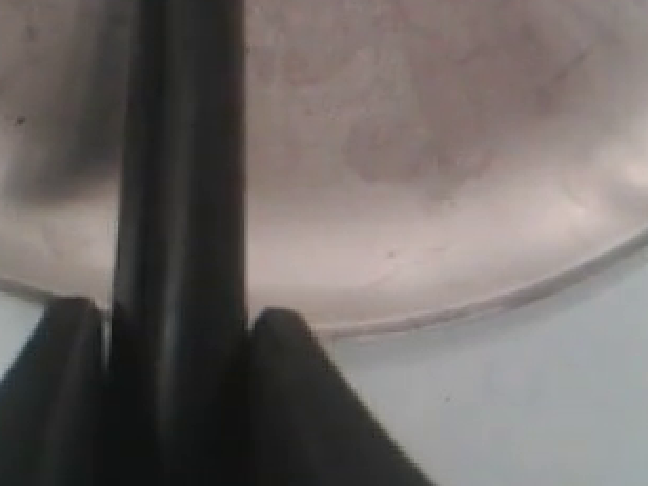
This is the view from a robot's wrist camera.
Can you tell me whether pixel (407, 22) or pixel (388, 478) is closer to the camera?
Pixel (388, 478)
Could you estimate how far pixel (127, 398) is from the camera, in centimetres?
Approximately 11.1 cm
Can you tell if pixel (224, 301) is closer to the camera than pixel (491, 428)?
Yes
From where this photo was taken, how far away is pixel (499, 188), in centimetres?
Approximately 19.9 cm
